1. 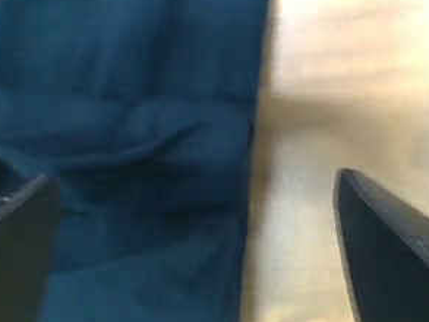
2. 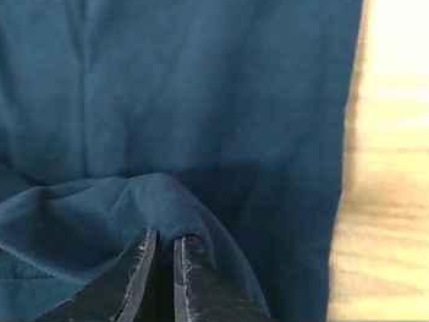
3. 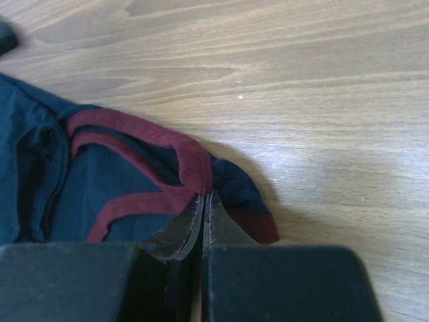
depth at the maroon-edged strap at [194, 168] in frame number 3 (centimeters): 15
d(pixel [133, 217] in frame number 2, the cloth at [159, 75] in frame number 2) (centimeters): 8
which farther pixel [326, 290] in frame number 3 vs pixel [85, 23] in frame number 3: pixel [85, 23] in frame number 3
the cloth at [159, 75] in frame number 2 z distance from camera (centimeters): 22
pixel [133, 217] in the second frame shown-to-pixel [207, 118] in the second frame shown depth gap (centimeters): 4
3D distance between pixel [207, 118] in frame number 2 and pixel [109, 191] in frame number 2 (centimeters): 5
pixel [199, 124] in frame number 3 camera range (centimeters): 20
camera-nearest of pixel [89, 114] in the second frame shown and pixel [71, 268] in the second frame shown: pixel [71, 268] in the second frame shown
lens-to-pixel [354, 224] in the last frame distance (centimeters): 14
